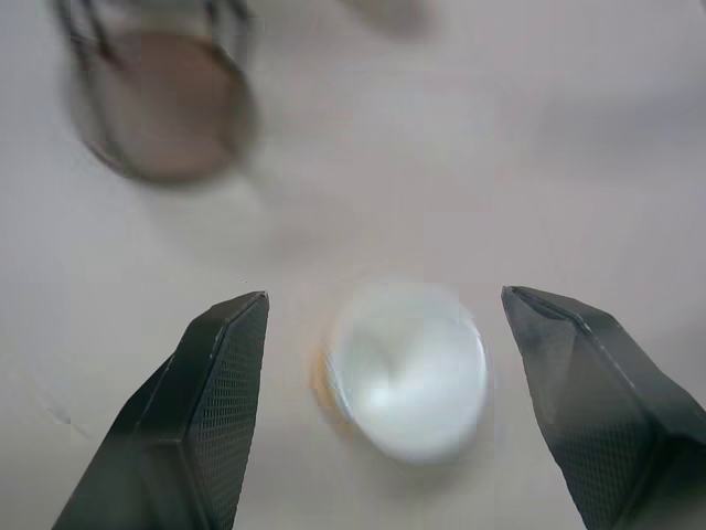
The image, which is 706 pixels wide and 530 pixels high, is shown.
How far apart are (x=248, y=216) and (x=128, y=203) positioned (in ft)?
0.222

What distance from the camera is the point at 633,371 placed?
0.211 feet

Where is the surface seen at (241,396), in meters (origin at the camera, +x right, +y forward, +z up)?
(-0.019, 0.079, -0.024)

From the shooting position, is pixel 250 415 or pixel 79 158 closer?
pixel 250 415

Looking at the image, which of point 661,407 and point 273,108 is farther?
point 273,108

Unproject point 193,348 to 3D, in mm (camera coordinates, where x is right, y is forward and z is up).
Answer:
(-25, 71, -14)

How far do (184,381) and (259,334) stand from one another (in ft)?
0.101

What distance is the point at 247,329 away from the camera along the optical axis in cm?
8.6

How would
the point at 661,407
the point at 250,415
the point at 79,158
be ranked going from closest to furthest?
the point at 661,407 < the point at 250,415 < the point at 79,158

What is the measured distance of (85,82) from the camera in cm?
25.3

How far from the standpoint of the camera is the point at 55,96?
0.246 metres

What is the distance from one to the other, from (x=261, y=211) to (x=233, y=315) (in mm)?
198

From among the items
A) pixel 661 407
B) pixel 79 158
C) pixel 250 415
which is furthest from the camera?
pixel 79 158

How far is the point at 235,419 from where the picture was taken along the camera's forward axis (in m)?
0.076

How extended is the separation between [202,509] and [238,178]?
0.761 ft

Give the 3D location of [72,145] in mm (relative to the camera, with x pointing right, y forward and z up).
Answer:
(-156, 244, 68)

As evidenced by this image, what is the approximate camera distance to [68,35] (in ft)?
0.833

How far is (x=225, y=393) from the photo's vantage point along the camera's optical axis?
0.071 m

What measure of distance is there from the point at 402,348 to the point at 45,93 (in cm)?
25.3

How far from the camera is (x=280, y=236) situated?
27.0 centimetres

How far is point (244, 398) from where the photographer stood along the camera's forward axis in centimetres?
8.1

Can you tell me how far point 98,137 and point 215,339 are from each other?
0.231 meters
